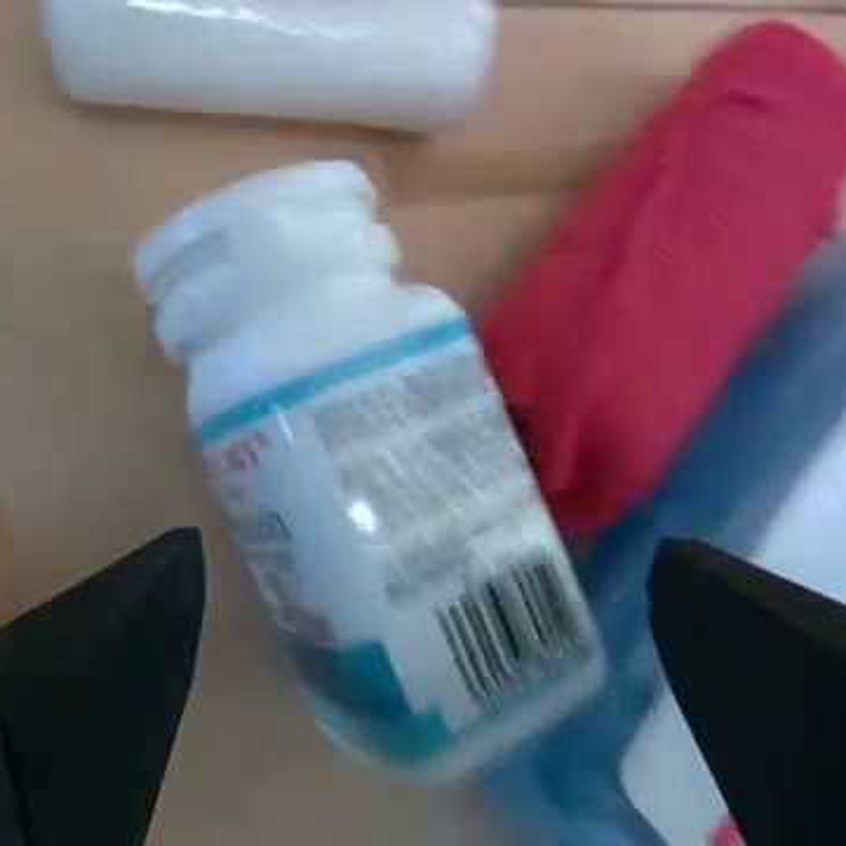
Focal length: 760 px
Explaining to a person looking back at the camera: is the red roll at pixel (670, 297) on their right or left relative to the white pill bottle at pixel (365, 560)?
left
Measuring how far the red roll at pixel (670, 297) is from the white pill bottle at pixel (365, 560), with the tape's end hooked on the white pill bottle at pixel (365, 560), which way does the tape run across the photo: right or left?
right
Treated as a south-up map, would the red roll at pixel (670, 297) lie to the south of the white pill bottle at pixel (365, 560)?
yes
